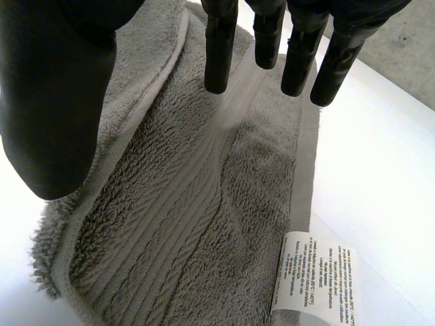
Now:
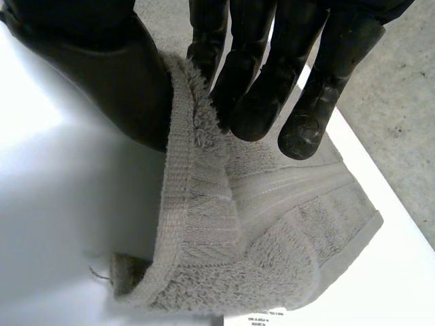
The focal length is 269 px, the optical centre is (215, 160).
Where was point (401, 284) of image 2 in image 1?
out of view
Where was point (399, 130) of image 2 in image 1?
[404, 38]
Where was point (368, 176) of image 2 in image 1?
[385, 94]
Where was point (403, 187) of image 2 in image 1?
[427, 93]
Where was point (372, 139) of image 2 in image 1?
[379, 58]
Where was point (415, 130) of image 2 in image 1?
[421, 32]
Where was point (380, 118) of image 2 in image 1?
[381, 34]
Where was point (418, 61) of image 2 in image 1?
out of view
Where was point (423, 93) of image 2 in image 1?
out of view
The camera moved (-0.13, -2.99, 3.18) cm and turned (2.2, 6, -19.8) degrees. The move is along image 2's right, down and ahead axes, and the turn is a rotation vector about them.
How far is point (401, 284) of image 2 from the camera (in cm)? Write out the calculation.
Match in image 1: out of view, so can't triangulate
Depth ≈ 32.9 cm
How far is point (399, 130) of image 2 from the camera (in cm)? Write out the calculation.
Match in image 1: (404, 38)
Lens distortion: small
Without the rotation = (404, 38) rotated by (-2.2, -6, 19.8) degrees = (389, 118)
Parallax in y = 118 − 130 = -12 px
Pixels from centre = 118 − 160 = -42 px
Depth = (focal length × move down − pixels from centre × move ahead) ÷ parallax = (269 × (-2.99) − (-42) × 3.18) ÷ (-12) = (-804.31 − (-133.56)) ÷ (-12) = -670.75 ÷ (-12) = 55.9 cm
